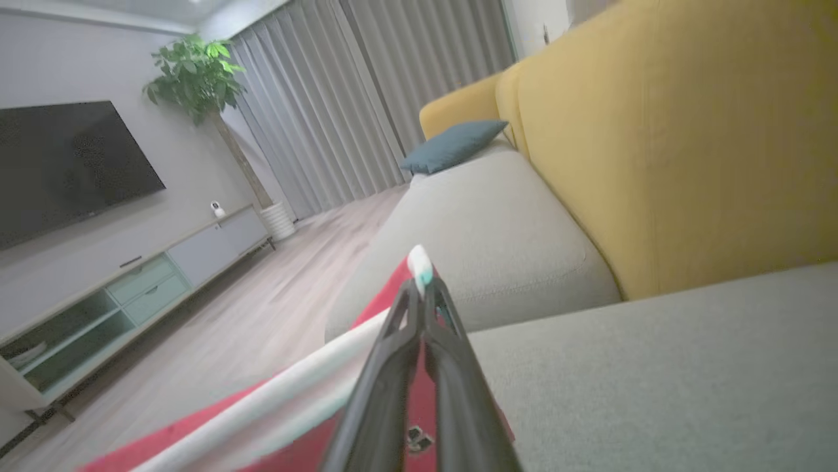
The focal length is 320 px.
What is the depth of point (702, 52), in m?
0.314
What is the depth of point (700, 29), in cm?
31.0
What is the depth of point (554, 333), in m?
0.358
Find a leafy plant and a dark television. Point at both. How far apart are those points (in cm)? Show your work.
Leafy plant: pixel (196, 78), depth ≈ 277.2 cm
Dark television: pixel (66, 164), depth ≈ 194.4 cm
Offset in the image plane ≈ 103.8 cm
Depth offset = 277.2 − 194.4 = 82.8 cm
Total distance = √(offset in the image plane² + depth offset²) = √(103.8² + 82.8²) = 132.8 cm
